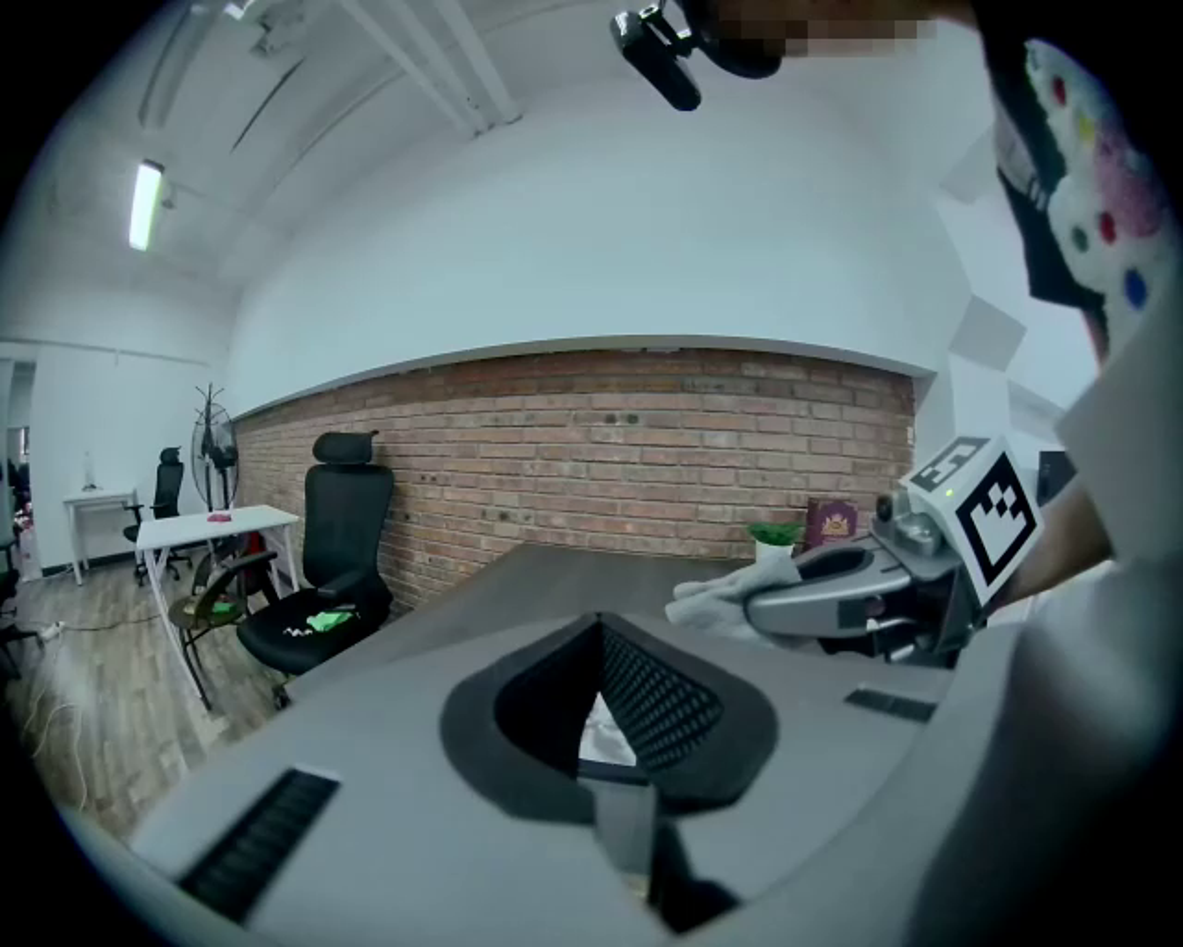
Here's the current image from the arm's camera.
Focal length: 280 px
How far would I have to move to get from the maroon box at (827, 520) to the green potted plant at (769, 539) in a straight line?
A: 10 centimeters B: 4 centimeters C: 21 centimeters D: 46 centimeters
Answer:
C
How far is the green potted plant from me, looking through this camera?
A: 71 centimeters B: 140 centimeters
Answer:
A
